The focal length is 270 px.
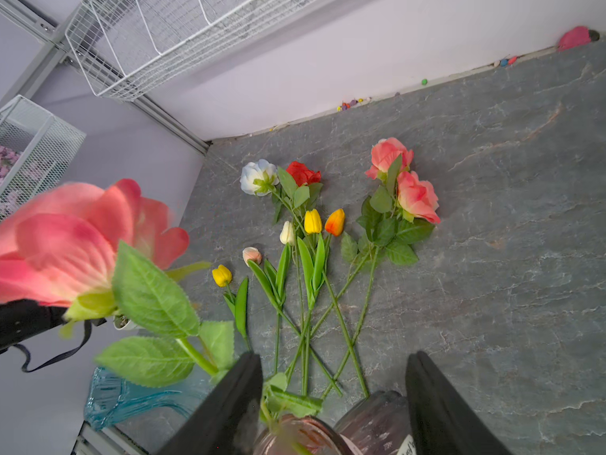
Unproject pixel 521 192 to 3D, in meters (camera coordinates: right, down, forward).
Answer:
(0.305, -0.045, 0.337)

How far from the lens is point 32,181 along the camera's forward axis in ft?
1.748

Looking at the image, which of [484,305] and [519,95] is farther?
[519,95]

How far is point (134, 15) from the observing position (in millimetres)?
543

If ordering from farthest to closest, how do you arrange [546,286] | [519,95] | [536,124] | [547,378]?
[519,95] → [536,124] → [546,286] → [547,378]

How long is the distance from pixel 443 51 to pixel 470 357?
46.0 cm

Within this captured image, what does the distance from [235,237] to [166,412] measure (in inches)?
13.62

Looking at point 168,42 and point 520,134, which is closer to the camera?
point 520,134

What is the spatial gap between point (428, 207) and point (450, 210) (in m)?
0.050

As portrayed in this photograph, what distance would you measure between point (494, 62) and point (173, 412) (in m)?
0.855

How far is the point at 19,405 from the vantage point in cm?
63.1

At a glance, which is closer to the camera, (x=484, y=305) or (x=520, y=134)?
(x=484, y=305)

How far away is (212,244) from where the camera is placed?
0.688 m

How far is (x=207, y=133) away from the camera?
86.1 cm

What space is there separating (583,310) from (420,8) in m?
0.447

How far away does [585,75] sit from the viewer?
1.110ft

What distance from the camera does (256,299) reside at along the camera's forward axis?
54.3 cm

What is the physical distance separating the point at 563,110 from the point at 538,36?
13.1cm

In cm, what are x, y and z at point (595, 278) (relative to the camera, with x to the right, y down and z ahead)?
(33.0, 5.4, 26.7)

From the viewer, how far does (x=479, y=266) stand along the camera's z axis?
13.31 inches

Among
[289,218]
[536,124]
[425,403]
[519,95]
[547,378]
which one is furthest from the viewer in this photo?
[289,218]

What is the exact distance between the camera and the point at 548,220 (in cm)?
30.9

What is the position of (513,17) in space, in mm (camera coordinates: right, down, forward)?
(322, -300, 364)
